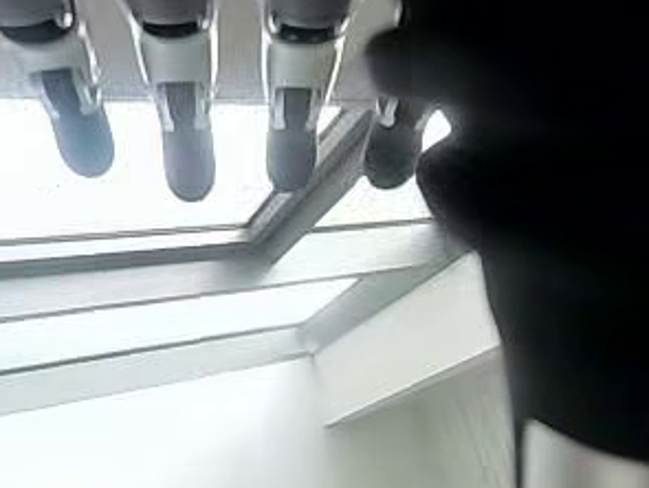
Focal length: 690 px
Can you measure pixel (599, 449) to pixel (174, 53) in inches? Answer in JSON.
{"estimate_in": 4.3}

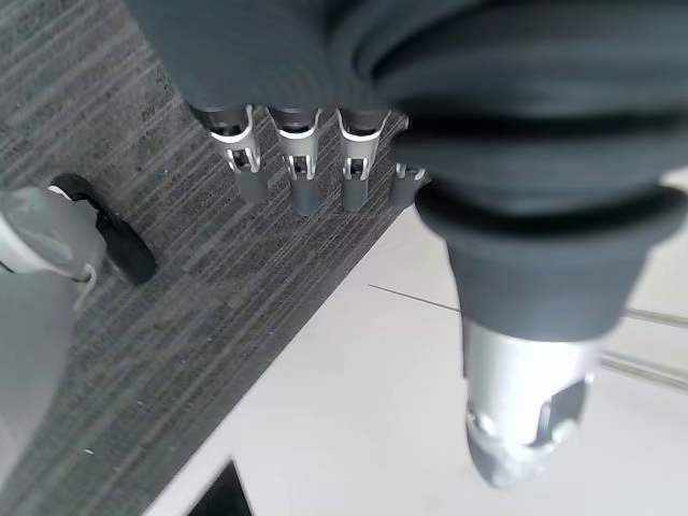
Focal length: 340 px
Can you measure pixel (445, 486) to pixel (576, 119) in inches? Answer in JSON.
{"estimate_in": 15.1}

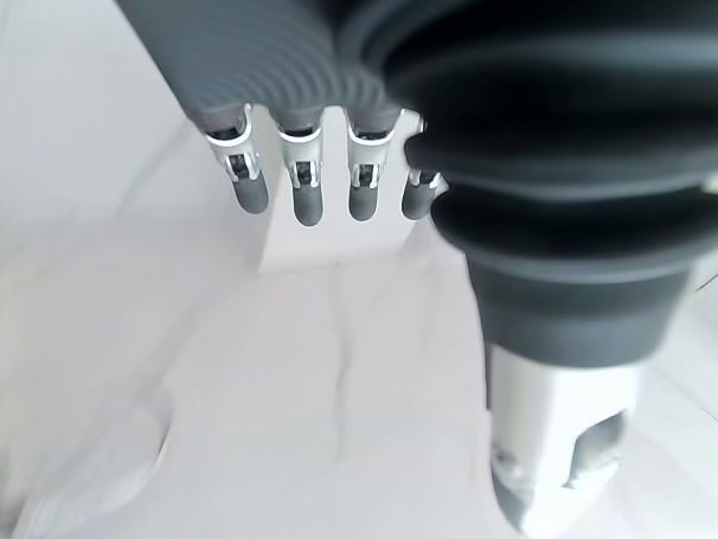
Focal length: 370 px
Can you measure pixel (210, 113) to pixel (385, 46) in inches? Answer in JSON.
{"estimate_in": 2.2}

